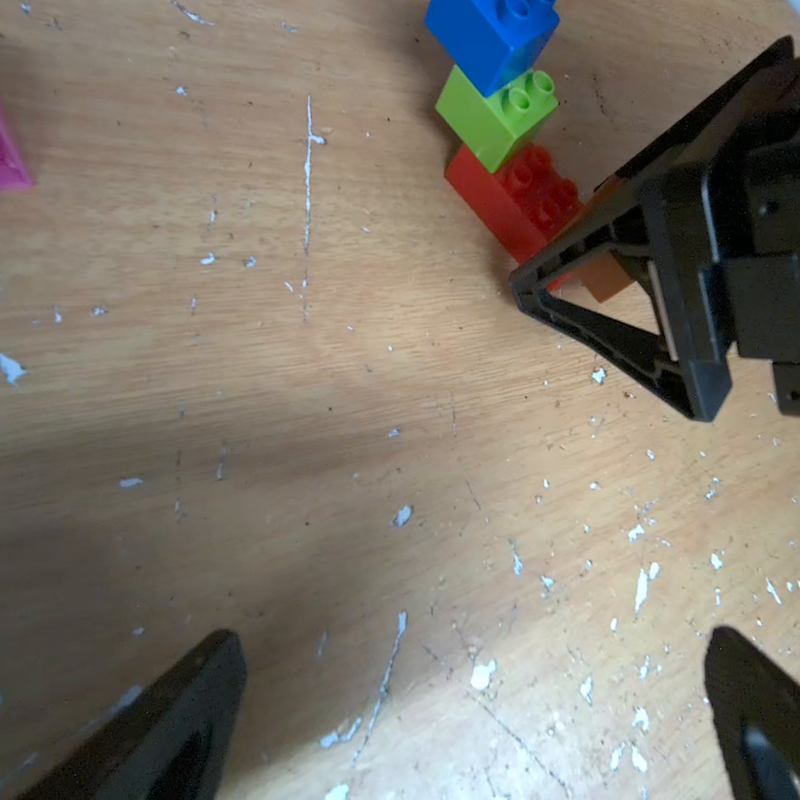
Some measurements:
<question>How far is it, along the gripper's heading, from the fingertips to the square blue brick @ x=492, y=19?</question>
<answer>11.5 cm</answer>
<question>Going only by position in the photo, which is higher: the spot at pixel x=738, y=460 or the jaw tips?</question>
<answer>the spot at pixel x=738, y=460</answer>
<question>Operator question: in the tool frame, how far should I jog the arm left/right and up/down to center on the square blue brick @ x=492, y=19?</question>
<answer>0.9 cm to the right; 11.5 cm up</answer>
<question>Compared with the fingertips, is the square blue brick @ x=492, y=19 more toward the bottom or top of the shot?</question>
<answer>top</answer>
